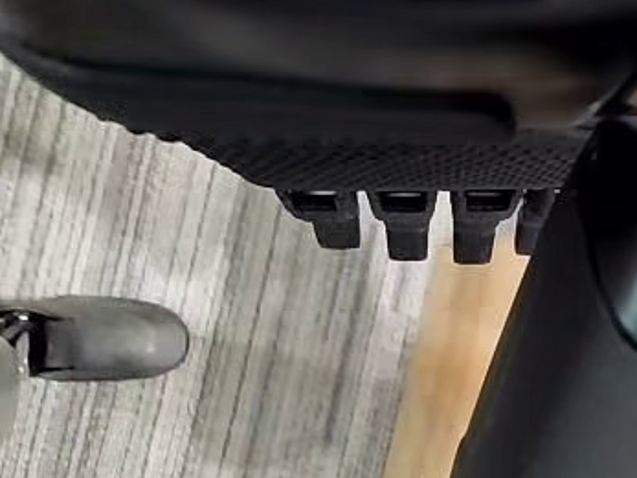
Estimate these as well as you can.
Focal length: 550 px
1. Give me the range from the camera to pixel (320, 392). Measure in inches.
The estimated depth of pixel (320, 392) from the camera is 21.0 in.
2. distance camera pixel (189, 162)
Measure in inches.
The camera is separated from pixel (189, 162) by 20.3 in.
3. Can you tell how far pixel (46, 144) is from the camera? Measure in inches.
Looking through the camera, pixel (46, 144) is about 19.5 in away.
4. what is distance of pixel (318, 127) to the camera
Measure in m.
The depth of pixel (318, 127) is 0.071 m.
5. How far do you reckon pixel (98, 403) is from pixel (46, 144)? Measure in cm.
The real-world distance between pixel (98, 403) and pixel (46, 144) is approximately 20.6 cm.
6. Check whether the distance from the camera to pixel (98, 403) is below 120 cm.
yes
